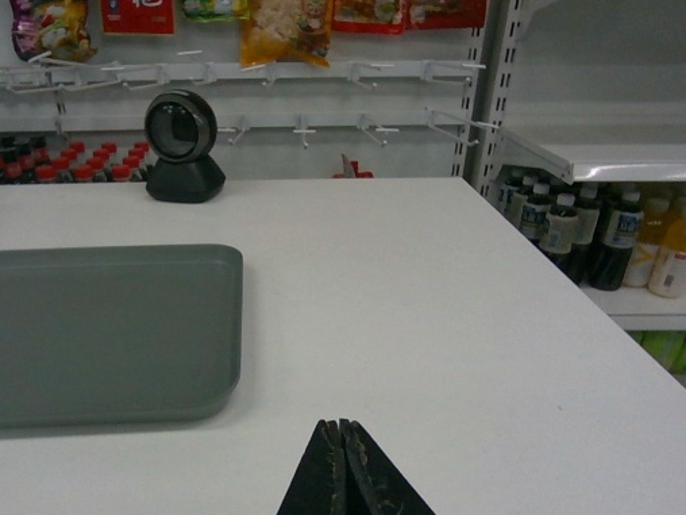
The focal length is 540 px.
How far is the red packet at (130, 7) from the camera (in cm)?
108.8
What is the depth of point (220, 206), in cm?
72.0
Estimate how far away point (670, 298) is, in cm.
114.1
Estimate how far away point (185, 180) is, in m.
0.720
